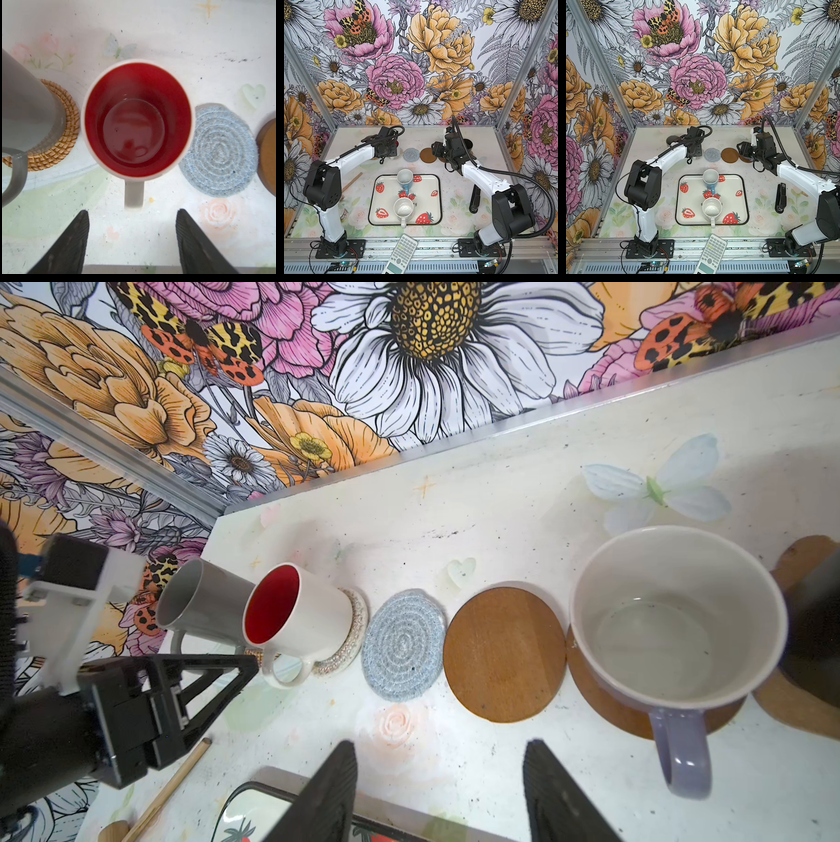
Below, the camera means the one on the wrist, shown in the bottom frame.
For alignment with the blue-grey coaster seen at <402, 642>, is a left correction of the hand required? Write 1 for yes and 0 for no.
1
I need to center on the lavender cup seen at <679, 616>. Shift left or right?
right
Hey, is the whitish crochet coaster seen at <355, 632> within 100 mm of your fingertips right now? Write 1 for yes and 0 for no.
0
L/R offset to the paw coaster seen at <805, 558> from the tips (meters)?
0.250 m to the right
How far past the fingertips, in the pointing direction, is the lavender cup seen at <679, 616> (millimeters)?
about 121 mm
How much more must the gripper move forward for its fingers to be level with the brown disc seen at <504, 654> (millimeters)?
about 152 mm
